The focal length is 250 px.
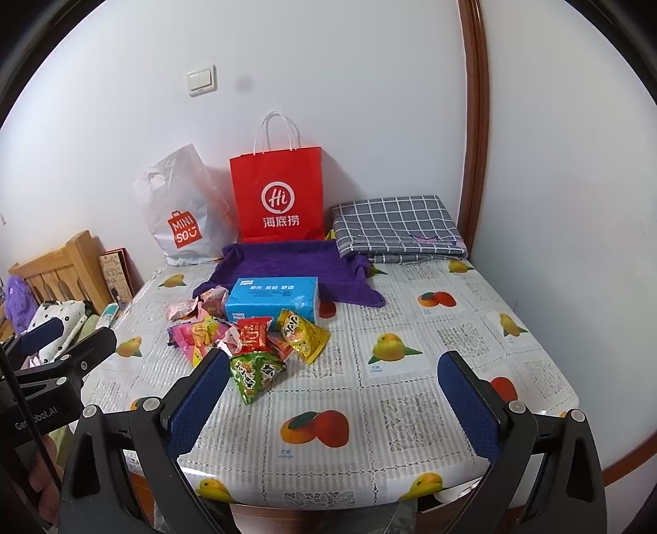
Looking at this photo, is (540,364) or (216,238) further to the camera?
(216,238)

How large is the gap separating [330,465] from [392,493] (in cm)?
7.7

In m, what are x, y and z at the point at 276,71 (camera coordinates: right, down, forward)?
(-0.154, -0.554, 0.491)

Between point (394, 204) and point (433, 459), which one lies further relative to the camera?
point (394, 204)

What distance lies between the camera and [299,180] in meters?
0.57

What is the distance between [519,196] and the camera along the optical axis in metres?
0.50

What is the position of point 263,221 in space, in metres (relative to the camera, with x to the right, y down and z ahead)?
(-0.184, -0.152, 0.627)

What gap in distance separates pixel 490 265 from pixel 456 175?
302mm

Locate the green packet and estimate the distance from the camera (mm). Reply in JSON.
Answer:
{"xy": [255, 372], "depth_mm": 295}

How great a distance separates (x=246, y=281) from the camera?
0.45 m

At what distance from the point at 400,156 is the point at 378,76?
0.25 metres

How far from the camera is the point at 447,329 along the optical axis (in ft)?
1.33

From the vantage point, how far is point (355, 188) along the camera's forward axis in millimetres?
706

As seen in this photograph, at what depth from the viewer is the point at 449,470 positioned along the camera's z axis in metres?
0.20

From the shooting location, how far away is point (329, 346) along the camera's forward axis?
388 millimetres

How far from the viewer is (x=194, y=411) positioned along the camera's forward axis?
0.232 ft

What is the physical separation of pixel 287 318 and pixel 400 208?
1.632ft
